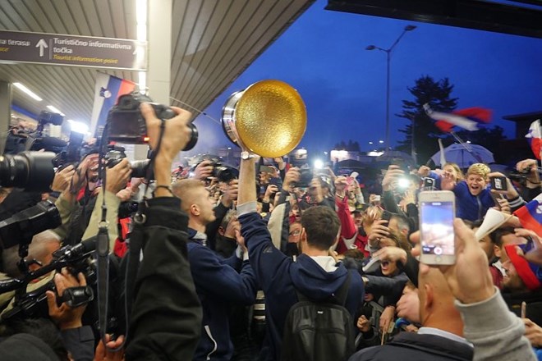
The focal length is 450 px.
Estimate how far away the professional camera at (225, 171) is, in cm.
373.0
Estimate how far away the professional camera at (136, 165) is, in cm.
227.5
